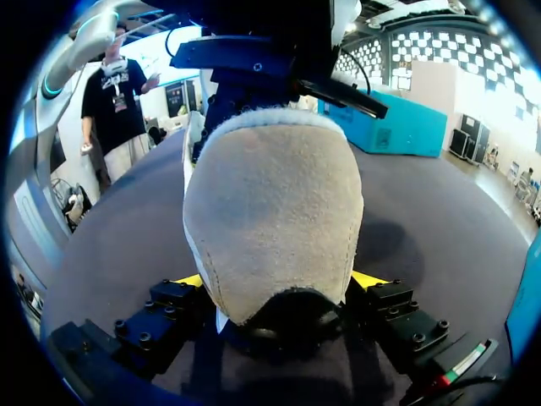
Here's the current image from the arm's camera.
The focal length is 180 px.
**From this vantage point, how far off is point [389, 123]?
[A] 8 centimetres
[B] 58 centimetres
[C] 16 centimetres
[D] 30 centimetres**
[D]

**Estimate the distance between the camera and point [363, 246].
[A] 32 centimetres
[B] 15 centimetres**
[B]

**Could you estimate how far point [181, 231] is from the camera?
[A] 7 centimetres
[B] 18 centimetres
[C] 11 centimetres**
[B]

**Are the camera and point [398, 284] more than 5 centimetres apart?
[A] No
[B] Yes**
[B]

